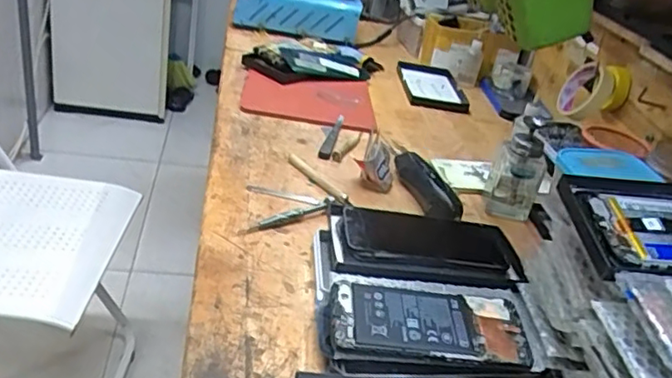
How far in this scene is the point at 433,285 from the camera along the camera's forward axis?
541 mm

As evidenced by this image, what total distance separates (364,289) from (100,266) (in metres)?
0.558

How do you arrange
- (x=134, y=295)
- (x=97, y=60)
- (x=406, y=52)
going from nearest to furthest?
(x=406, y=52) → (x=134, y=295) → (x=97, y=60)

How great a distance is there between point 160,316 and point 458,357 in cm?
108.8

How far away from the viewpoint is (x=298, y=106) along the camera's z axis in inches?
34.29

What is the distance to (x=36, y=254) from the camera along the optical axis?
92.2cm

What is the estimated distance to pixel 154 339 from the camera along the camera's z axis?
134.8cm

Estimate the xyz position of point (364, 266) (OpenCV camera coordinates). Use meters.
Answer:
(0.026, 0.069, 0.548)

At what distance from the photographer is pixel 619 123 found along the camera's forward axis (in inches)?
32.04

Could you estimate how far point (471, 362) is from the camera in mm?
476

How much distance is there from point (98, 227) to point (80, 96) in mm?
1047

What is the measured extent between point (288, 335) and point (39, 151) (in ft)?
4.926

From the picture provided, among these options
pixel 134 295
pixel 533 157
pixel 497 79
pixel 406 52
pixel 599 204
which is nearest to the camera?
pixel 599 204

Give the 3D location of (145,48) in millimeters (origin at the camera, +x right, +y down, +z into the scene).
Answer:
(-587, -433, 1881)

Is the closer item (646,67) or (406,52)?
(646,67)

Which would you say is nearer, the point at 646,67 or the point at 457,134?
the point at 646,67

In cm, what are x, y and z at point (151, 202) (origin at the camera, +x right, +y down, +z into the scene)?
(-54.3, 4.1, 179.2)

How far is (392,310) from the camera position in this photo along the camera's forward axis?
19.52 inches

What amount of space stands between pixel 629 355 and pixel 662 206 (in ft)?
0.431

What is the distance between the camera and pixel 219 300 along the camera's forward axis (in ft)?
1.689

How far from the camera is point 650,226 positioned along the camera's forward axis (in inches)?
17.47

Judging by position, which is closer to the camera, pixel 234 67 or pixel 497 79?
pixel 234 67

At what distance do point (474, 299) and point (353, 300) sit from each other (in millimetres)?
108
